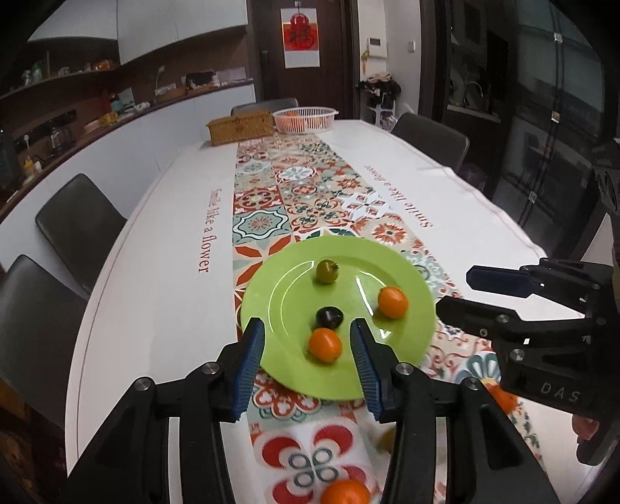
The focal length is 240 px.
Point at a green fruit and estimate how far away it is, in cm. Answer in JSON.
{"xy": [328, 270], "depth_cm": 28.0}
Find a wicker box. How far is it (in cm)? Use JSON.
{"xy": [240, 127], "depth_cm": 78.5}
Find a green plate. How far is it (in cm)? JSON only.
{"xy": [411, 330], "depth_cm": 23.0}
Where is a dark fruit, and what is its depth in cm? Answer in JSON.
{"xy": [328, 317], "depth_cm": 23.5}
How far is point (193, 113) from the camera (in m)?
1.384
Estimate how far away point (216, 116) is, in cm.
146.4
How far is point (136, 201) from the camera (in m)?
1.186
